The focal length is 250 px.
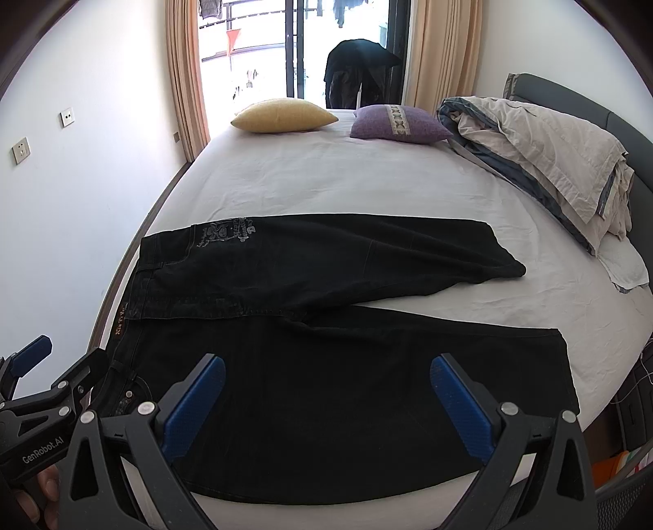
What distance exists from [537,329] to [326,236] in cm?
41.5

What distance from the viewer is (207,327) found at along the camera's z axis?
0.29m

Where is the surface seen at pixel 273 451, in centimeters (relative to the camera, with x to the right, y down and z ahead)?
(-5.6, 17.8, 21.4)

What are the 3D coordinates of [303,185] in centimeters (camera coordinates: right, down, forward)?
(-5.6, -22.9, 56.5)

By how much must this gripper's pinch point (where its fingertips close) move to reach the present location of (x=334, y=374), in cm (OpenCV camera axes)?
(0.7, 6.9, 14.4)

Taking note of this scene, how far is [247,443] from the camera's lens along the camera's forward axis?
217 millimetres

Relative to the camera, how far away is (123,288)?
344 millimetres

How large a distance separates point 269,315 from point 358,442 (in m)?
0.18

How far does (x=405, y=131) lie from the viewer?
2.679 ft

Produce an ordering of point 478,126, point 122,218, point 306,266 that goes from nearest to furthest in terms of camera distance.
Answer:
1. point 306,266
2. point 478,126
3. point 122,218

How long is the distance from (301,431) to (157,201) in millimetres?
1996

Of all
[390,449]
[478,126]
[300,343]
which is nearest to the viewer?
[390,449]

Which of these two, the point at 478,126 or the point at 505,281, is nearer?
the point at 505,281

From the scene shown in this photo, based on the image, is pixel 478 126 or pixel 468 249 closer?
pixel 468 249

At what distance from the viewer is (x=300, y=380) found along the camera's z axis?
0.27m

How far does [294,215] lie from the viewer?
0.46 metres

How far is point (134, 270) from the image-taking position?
1.157 feet

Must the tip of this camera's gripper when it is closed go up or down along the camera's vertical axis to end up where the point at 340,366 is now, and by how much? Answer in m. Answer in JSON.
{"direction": "down", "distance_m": 0.062}

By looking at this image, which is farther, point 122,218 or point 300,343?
point 122,218

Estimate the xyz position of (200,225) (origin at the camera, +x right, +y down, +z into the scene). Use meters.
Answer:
(-0.239, -0.107, 0.423)

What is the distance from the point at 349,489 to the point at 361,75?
227.5 cm

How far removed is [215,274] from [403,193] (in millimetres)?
462

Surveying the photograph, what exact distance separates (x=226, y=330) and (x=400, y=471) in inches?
10.35

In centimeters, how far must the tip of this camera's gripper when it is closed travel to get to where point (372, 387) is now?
16.8

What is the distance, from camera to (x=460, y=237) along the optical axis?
456 mm

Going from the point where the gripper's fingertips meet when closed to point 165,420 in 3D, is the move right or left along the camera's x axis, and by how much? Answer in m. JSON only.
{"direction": "left", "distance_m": 0.054}

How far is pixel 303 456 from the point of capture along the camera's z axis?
0.21 meters
